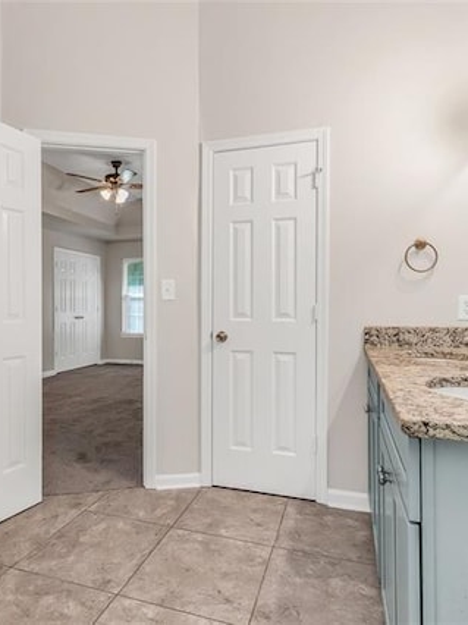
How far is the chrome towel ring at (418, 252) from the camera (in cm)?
212.5
